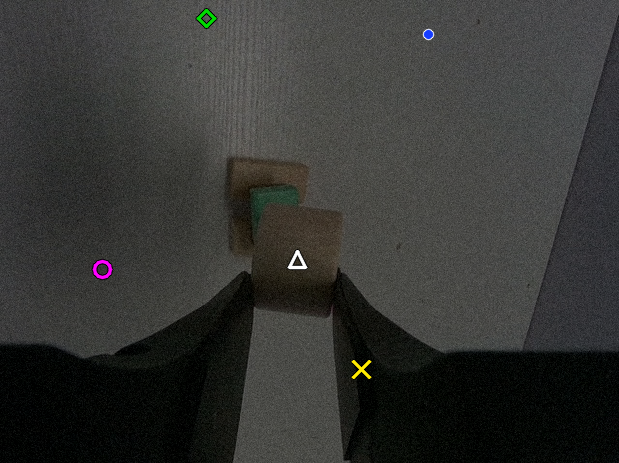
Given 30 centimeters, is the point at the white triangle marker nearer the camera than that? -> yes
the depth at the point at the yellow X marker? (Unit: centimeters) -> The point at the yellow X marker sits about 6.9 centimeters away.
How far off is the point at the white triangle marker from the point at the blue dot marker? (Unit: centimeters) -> roughly 26.0 centimeters
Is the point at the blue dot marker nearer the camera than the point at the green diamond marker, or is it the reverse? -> The point at the green diamond marker is closest.
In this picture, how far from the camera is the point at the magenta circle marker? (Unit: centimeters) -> About 28.2 centimeters.
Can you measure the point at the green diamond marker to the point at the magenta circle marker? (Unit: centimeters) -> Close to 19.4 centimeters.
